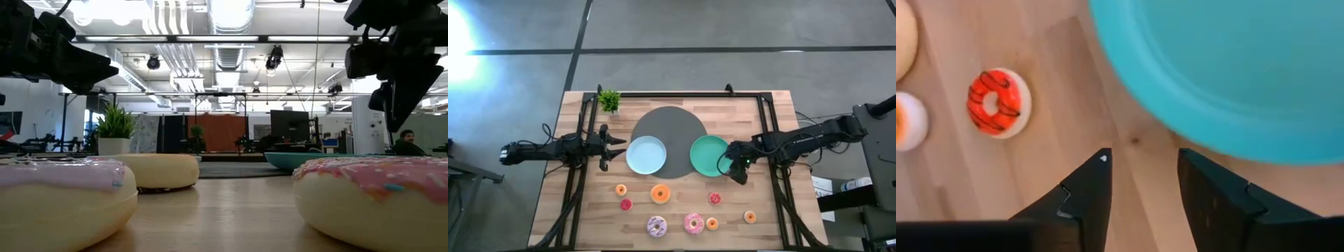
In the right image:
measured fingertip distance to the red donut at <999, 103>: 0.131 m
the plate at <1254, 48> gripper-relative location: 0.060 m right, 0.037 m up, 0.057 m forward
